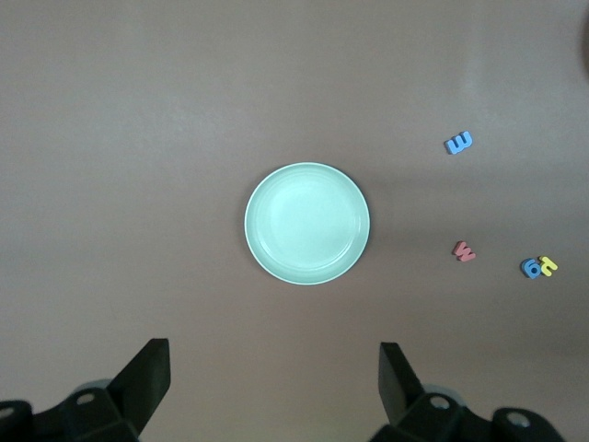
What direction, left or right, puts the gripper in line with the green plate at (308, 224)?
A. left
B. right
B
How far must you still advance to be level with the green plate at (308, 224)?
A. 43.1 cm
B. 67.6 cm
A
